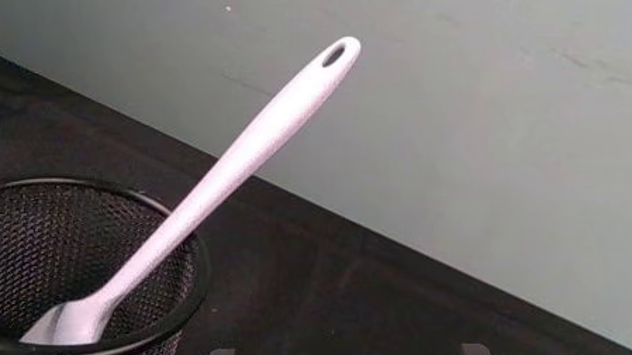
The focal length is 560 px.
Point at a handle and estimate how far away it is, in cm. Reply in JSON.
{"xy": [293, 106], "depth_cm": 18.3}
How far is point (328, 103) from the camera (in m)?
0.735
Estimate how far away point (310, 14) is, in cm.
69.8
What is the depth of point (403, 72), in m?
0.689
